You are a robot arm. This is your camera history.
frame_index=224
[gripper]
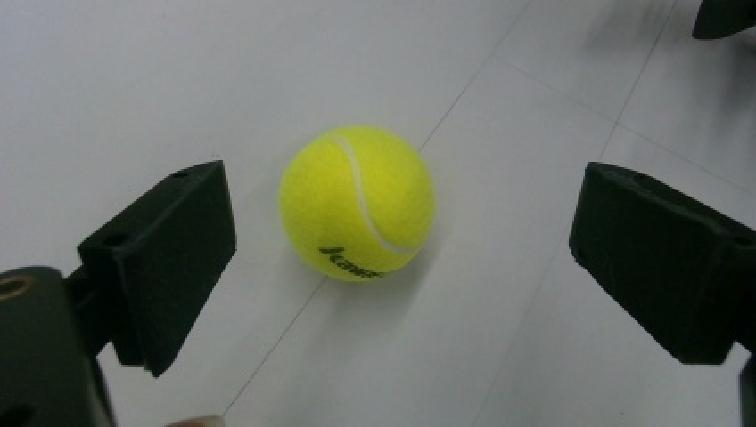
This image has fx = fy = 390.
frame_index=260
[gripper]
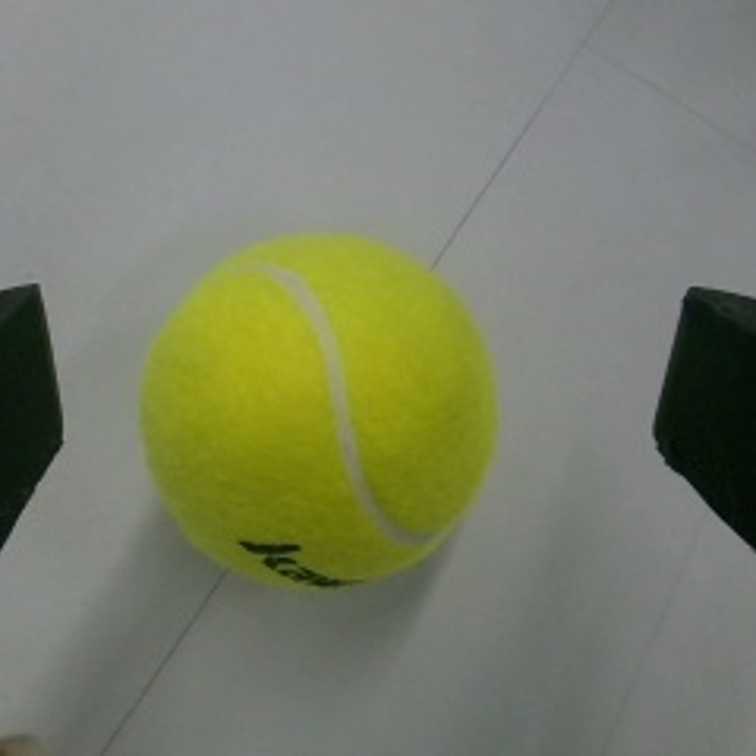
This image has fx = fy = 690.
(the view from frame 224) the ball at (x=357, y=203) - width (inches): 2.4
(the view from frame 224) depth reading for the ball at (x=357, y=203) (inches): 5.5
